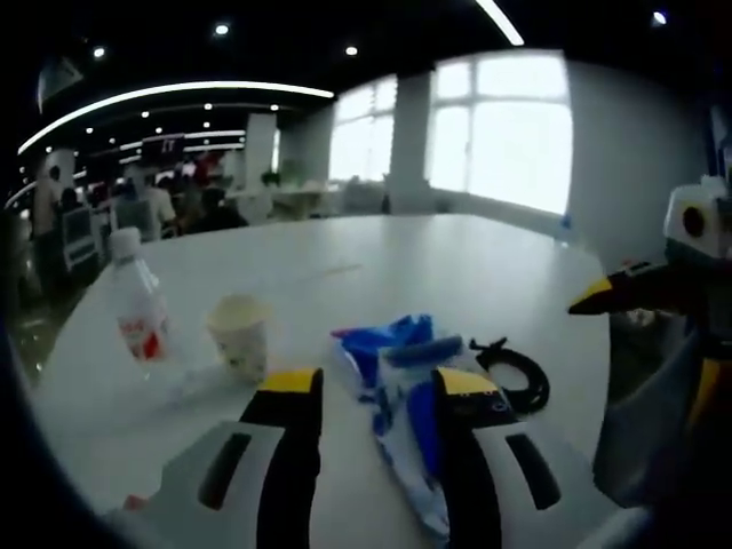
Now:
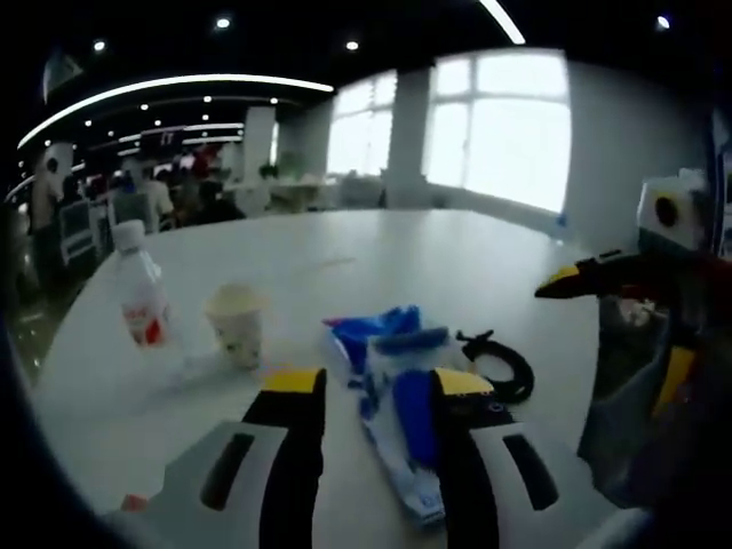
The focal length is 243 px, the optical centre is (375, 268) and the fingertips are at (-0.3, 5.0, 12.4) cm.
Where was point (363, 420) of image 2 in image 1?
[376, 436]
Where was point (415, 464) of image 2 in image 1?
[432, 481]
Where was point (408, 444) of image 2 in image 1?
[424, 460]
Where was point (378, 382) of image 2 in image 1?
[391, 396]
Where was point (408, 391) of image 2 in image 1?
[423, 405]
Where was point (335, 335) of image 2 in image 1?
[345, 348]
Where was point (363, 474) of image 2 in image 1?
[375, 487]
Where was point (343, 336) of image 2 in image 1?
[353, 348]
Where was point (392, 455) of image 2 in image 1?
[409, 473]
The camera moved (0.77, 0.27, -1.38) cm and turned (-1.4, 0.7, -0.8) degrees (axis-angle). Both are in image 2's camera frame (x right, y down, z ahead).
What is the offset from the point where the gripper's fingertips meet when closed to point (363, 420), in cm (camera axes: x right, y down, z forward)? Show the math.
In image 1: (376, 436)
Lens distortion: too large to triangulate
Depth ≈ 18.9 cm
Right of the camera ≈ -1.2 cm
Down from the camera ≈ 13.8 cm
Offset = (right, down, depth) − fingertips = (-1.2, 13.8, 18.9) − (-0.3, 5.0, 12.4) = (-0.9, 8.8, 6.5) cm
Between the fingers? no
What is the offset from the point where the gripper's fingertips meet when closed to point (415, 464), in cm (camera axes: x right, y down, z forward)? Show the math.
In image 1: (432, 481)
Lens distortion: too large to triangulate
Depth ≈ 14.6 cm
Right of the camera ≈ 3.2 cm
Down from the camera ≈ 15.8 cm
Offset = (right, down, depth) − fingertips = (3.2, 15.8, 14.6) − (-0.3, 5.0, 12.4) = (3.5, 10.8, 2.2) cm
Between the fingers? no
